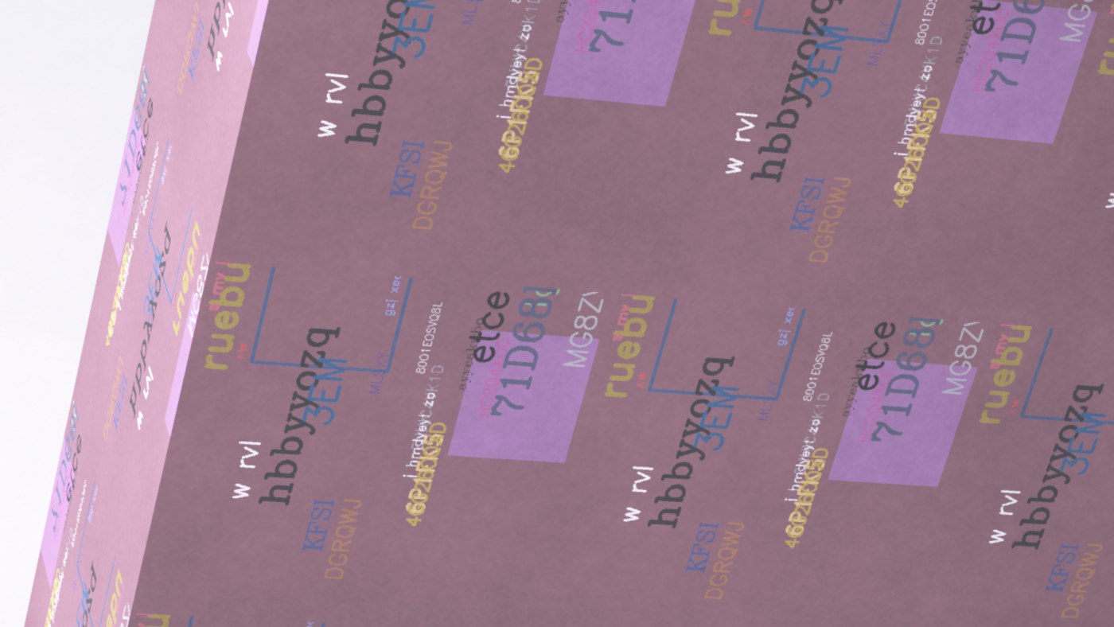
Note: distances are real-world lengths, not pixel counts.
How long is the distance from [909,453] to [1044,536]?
0.031 m

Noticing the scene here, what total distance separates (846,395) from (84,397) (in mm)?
124

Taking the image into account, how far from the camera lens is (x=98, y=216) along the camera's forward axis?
2.853ft

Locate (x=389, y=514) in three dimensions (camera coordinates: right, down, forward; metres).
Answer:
(-0.025, 0.030, 0.611)

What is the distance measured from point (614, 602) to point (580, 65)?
97 mm

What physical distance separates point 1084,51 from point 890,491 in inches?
3.14

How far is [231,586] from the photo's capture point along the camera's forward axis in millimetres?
611

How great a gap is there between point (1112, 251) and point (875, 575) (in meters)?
0.066

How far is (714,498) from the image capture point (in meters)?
0.625

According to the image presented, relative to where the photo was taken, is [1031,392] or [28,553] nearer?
[1031,392]

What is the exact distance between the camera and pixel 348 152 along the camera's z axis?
1.887 ft

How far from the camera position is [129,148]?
633 mm

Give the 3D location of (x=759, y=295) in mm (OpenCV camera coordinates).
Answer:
(30, -3, 606)

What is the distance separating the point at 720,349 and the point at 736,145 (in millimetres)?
36

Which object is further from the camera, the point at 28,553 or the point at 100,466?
the point at 28,553

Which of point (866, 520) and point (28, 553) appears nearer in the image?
point (866, 520)

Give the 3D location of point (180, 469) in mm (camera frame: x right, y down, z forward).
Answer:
(-56, 23, 597)

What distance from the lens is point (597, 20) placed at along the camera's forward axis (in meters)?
0.574

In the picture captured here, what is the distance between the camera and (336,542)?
612 mm

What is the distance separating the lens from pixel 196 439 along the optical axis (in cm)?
59.5

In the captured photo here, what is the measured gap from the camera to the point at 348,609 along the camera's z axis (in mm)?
619
